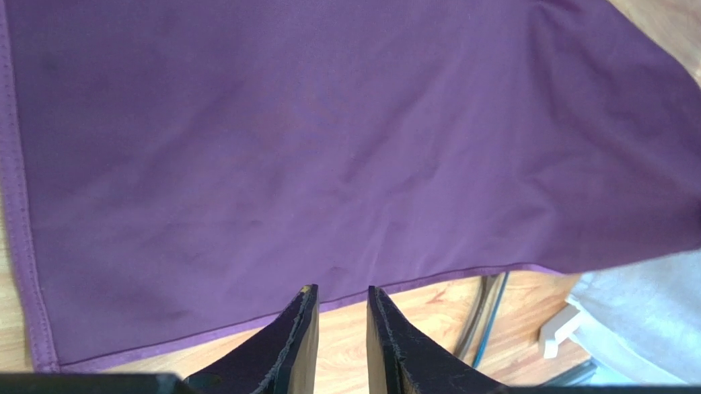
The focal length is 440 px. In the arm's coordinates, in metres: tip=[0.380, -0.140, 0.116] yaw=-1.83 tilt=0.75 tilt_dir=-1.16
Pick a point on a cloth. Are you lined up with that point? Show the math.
Cloth: pixel (262, 144)
Going straight down, the gripper lands at: (222, 205)
Error right in the picture ≈ 0.023 m
Error up in the picture ≈ 0.029 m
Picture right, in the arm's axes = (cos(yaw), sin(yaw)) = (cos(-1.83), sin(-1.83)) = (-0.256, -0.967)
Picture up, in the arm's axes = (-sin(yaw), cos(yaw)) = (0.967, -0.256)
Move = error right × picture right + error up × picture up = 0.023 × (-0.256, -0.967) + 0.029 × (0.967, -0.256) = (0.022, -0.030) m
Goal = tip + move = (0.380, -0.140) + (0.022, -0.030) = (0.402, -0.170) m
Distance to move = √(0.022² + (-0.030)²) = 0.037 m
Lined up (within 0.02 m)? 0.037 ≥ 0.02, so no
